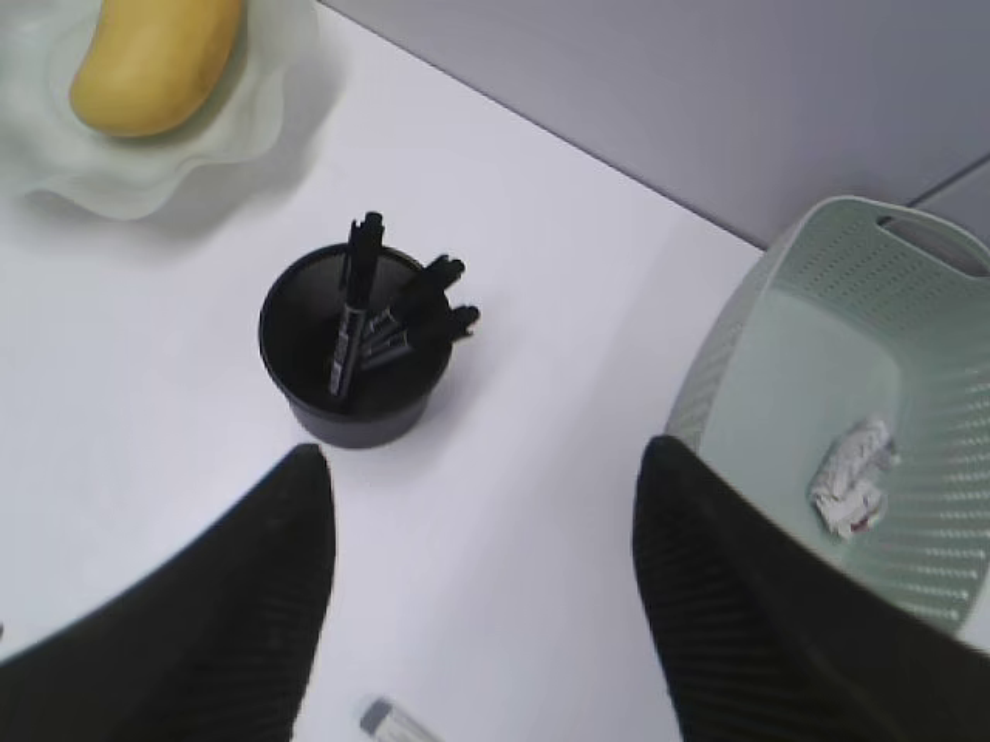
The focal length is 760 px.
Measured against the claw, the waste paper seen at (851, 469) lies right.
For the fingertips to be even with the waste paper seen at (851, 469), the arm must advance 25.9 centimetres.
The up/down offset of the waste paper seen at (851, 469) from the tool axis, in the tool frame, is 17.1 centimetres down.
